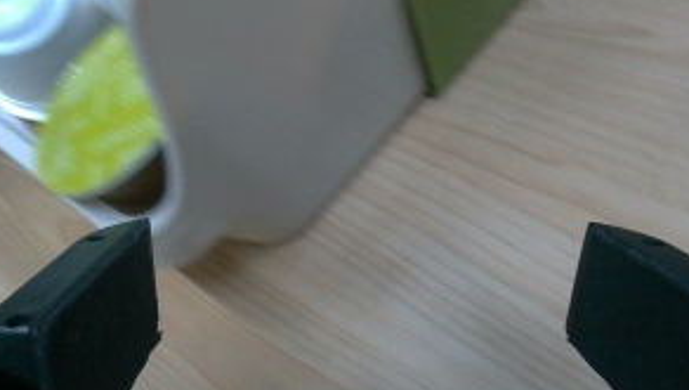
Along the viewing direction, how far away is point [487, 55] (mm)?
Around 243 millimetres.
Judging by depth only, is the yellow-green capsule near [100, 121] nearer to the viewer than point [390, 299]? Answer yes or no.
Yes.
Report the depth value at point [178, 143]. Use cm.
Around 11.8 centimetres.
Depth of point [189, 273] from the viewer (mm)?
Around 179 millimetres.
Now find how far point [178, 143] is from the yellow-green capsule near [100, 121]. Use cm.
Around 2.3 centimetres.
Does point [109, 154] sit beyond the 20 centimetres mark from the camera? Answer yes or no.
No.
